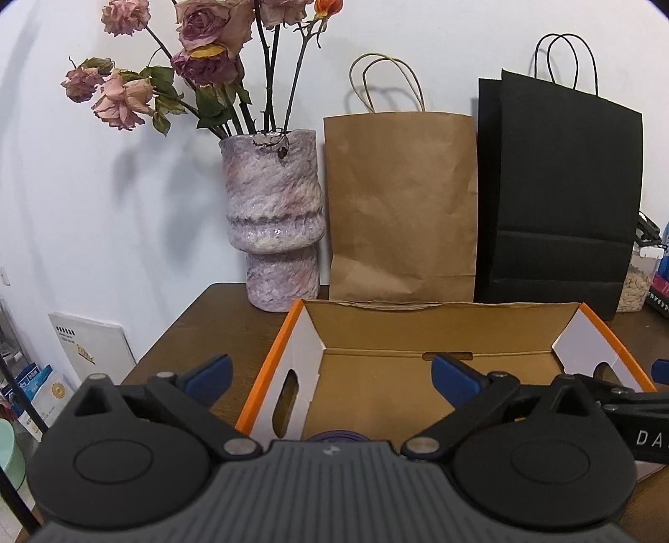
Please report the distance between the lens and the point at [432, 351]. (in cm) Approximately 32.6 centimeters.
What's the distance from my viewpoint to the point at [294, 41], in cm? It's 36.1 centimeters away.
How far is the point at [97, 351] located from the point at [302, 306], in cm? Roughly 82.2 centimeters.
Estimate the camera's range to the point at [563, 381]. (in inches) 3.1 inches from the camera.
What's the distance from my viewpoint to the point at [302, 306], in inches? The camera is 12.3 inches from the point at [302, 306].
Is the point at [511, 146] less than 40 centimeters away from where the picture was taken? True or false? true
